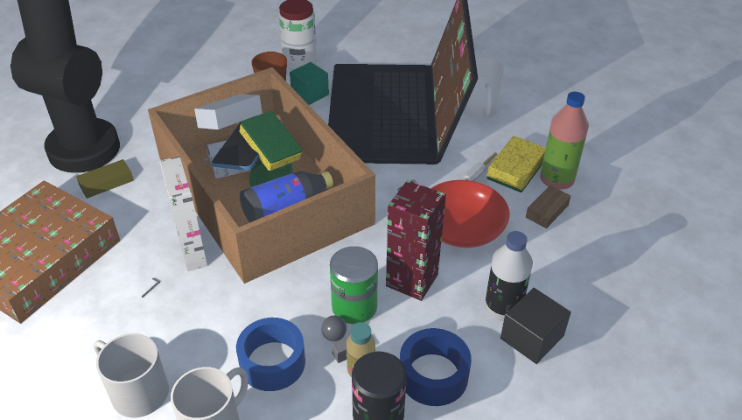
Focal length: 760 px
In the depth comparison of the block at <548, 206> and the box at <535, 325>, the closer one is the box.
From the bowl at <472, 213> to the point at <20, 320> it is 0.8 m.
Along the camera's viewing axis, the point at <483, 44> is 1.8 m out.
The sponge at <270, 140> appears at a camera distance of 1.4 m.
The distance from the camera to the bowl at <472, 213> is 1.4 m.
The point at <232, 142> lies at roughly 1.4 m from the camera.
